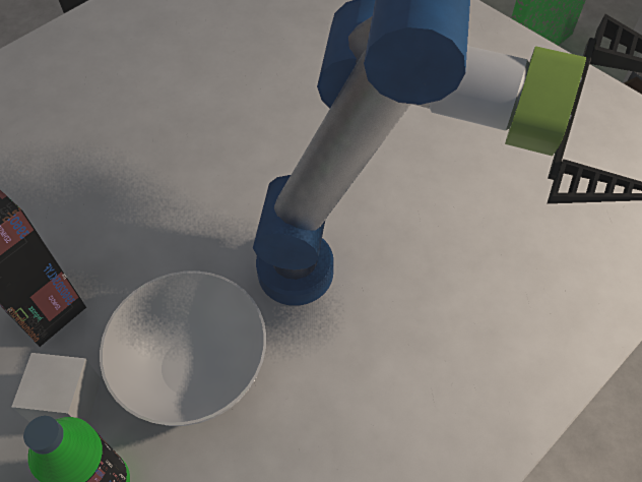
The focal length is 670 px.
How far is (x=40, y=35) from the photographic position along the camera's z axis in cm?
112.0

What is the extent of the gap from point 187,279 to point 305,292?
0.14 m

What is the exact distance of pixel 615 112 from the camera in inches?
40.00

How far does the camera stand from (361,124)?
57.4 cm

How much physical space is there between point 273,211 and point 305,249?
0.06 m

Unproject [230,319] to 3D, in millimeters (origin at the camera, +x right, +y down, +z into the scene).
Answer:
(-110, 95, 809)

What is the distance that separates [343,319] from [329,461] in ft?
0.57

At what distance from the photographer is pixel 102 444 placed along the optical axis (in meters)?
0.64

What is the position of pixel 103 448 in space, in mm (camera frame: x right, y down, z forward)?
(-210, 201, 643)

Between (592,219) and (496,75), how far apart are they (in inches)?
16.74

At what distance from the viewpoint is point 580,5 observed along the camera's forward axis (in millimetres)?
2215

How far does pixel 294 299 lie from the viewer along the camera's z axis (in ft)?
2.71

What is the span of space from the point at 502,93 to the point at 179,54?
2.222 feet

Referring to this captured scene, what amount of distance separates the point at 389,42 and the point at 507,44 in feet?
2.27

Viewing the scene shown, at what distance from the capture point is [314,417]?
76.6 cm

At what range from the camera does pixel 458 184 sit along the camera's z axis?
945 mm

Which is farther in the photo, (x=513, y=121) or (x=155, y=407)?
(x=155, y=407)

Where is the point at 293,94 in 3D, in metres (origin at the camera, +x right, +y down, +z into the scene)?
(-0.044, -0.229, 1.042)

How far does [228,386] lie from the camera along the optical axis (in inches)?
30.56
